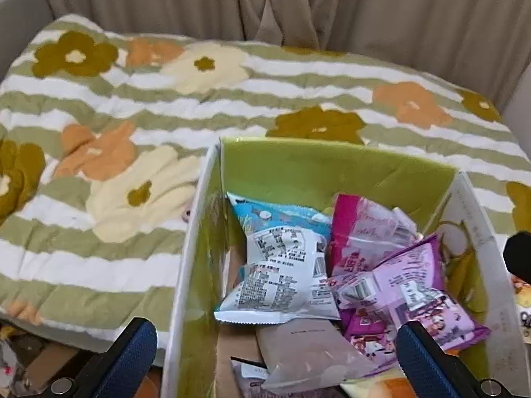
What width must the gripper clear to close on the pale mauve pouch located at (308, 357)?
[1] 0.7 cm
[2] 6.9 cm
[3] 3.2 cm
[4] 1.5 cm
[2] 6.9 cm
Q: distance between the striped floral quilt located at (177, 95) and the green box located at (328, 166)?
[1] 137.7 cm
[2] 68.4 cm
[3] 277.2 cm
[2] 68.4 cm
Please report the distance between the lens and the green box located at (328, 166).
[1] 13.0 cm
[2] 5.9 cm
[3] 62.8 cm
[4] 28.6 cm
[4] 28.6 cm
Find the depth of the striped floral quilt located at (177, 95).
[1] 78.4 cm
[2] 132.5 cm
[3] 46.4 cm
[1] 78.4 cm
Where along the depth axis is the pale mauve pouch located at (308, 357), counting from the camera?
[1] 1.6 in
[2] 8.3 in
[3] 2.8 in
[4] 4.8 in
[2] 8.3 in
